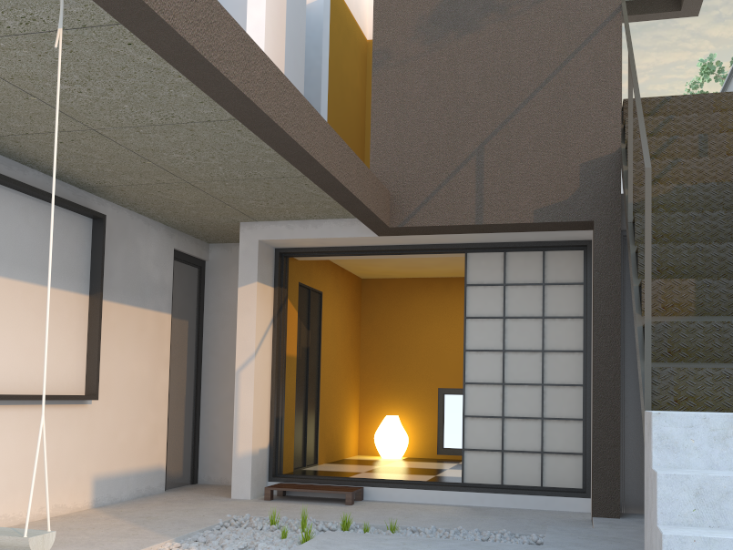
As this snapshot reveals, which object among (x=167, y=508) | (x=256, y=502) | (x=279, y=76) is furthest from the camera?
(x=256, y=502)

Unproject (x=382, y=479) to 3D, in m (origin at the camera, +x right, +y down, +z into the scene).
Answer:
(0.13, 1.65, 6.40)

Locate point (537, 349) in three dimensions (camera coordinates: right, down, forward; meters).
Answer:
(1.33, 0.58, 6.20)

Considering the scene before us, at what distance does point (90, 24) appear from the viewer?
3087 millimetres

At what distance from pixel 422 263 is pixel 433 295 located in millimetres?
984

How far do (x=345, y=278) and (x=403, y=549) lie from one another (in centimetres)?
507

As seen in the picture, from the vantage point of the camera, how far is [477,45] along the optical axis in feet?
19.3

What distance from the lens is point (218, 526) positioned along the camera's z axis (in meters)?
4.91

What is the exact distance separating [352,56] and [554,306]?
14.3 ft

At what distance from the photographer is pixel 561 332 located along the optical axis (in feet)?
20.3

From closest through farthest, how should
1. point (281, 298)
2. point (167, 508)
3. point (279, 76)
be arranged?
point (279, 76)
point (167, 508)
point (281, 298)

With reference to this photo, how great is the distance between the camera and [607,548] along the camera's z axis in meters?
4.08

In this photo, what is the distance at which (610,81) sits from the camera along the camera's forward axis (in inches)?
220

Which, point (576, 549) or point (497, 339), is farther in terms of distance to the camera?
point (497, 339)

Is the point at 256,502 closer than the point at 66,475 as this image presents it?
No

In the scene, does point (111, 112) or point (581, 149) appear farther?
point (581, 149)

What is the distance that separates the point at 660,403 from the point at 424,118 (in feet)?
10.3

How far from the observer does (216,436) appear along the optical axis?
281 inches

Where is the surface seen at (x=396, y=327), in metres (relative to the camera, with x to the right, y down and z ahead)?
(0.35, 0.61, 9.28)

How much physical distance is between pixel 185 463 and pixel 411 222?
3.01 meters

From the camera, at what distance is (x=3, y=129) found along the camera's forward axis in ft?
14.2

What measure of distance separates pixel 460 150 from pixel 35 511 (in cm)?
371

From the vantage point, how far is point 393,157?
5906mm
